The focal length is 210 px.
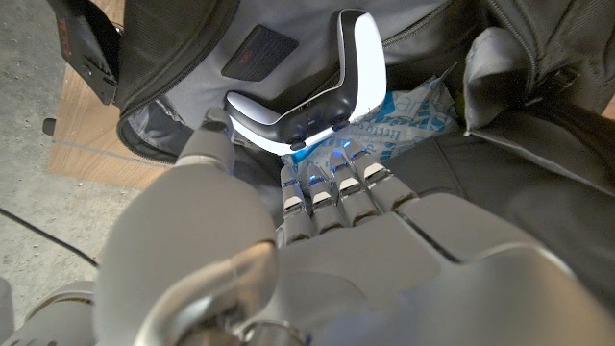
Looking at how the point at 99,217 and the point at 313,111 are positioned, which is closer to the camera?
the point at 313,111

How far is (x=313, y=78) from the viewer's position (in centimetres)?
22.3

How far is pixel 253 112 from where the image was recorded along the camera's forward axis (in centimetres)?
21.9

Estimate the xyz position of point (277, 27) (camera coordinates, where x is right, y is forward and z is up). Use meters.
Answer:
(-0.018, 0.152, 0.099)

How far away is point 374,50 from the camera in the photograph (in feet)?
0.545

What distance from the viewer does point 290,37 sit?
166 mm

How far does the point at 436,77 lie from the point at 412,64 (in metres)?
0.031

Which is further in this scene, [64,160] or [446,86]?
[64,160]

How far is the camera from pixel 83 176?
546mm

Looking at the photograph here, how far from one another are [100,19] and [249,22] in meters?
0.101

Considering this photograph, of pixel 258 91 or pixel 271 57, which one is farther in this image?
pixel 258 91

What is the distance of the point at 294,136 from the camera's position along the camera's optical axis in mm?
224

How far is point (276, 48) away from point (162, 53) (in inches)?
3.14

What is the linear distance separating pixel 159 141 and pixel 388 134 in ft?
0.820

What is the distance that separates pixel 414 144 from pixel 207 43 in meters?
0.231

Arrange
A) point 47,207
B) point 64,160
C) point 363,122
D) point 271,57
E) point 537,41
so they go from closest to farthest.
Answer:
point 537,41 < point 271,57 < point 363,122 < point 64,160 < point 47,207

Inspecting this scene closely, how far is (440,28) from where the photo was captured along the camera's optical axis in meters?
0.171

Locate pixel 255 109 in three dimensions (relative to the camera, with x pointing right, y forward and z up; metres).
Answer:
(-0.049, 0.222, 0.066)

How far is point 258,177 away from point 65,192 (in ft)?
2.043

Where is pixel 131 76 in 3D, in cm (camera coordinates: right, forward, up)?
(-12.5, 15.6, 6.9)

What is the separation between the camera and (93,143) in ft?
1.346

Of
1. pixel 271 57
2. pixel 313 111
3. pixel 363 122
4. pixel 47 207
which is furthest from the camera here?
pixel 47 207

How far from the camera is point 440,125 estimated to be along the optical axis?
23.6cm
